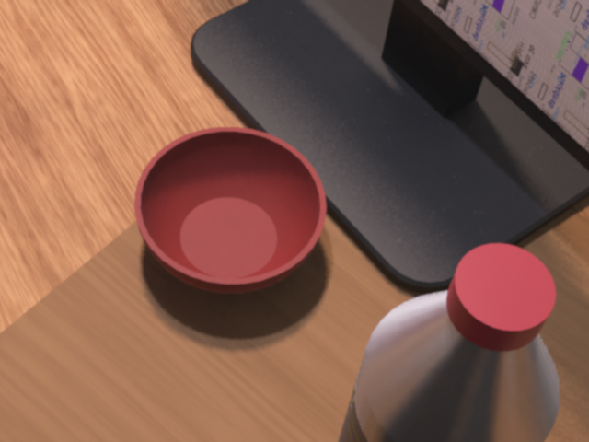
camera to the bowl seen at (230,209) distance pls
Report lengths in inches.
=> 22.4 inches.
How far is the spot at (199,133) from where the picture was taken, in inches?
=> 21.8 inches.
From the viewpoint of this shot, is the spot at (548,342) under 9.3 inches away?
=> No.
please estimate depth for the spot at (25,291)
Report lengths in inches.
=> 21.1 inches.
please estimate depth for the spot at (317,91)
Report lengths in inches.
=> 24.1 inches.
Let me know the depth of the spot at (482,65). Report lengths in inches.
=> 21.3 inches.
